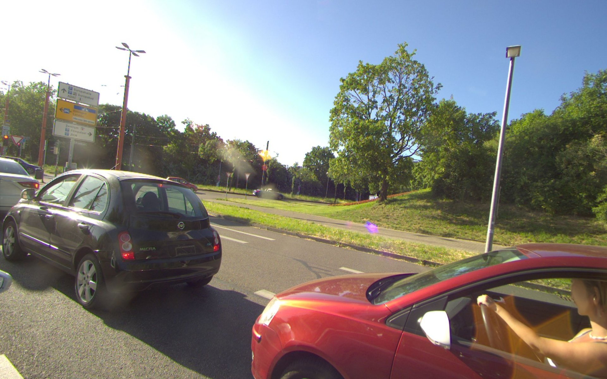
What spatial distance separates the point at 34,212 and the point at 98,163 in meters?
71.4

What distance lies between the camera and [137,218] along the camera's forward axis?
140 inches

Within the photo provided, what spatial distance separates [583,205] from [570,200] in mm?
586

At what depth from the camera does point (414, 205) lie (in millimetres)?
21659

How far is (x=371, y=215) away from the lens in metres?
21.9

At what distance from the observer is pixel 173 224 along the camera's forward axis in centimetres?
378

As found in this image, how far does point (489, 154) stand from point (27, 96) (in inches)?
3413

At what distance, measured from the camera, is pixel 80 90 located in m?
20.1

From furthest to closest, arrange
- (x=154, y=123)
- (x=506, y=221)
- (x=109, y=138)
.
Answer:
(x=154, y=123)
(x=109, y=138)
(x=506, y=221)

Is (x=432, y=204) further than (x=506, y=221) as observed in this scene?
Yes

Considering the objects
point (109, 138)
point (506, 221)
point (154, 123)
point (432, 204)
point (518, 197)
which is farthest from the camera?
point (154, 123)

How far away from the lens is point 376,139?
20.2 meters

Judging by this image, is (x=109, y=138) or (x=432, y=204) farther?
(x=109, y=138)

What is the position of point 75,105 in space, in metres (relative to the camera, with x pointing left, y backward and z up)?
(14.70, -20.01, 5.71)

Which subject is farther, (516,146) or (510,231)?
(516,146)

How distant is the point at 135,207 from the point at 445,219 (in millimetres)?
18067

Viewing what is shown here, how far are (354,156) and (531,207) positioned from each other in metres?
10.5

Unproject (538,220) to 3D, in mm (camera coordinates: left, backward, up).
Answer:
(-12258, -16375, -1155)

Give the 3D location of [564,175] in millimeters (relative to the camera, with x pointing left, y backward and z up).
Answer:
(-14366, -17293, 1221)

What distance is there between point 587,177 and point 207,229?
2004 cm

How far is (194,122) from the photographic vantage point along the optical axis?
76.3 m

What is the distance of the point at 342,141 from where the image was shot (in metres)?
23.2

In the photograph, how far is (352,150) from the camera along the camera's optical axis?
69.9 feet
